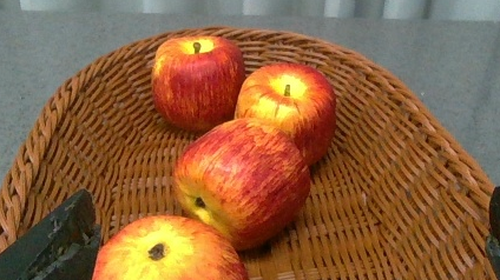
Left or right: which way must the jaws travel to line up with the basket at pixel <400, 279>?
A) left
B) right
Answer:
B) right
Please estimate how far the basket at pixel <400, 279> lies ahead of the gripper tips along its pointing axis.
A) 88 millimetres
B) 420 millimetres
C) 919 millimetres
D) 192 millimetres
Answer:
A) 88 millimetres
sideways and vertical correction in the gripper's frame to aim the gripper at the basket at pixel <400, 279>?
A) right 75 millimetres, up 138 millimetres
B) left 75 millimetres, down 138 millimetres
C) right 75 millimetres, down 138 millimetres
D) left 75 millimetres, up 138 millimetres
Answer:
C) right 75 millimetres, down 138 millimetres
